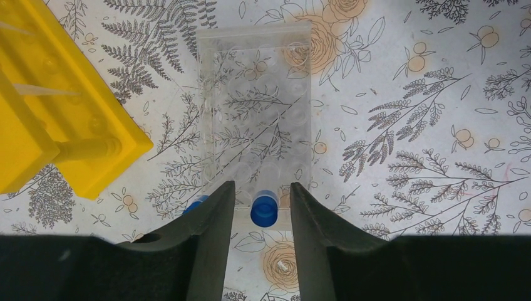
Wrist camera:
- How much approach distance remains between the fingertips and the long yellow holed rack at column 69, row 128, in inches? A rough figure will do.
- about 3 inches
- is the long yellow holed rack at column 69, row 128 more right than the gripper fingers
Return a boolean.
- false
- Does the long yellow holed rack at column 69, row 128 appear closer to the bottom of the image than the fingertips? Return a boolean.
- false
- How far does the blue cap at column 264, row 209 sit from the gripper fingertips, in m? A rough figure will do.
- about 0.02 meters
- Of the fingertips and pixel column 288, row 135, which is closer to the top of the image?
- pixel column 288, row 135
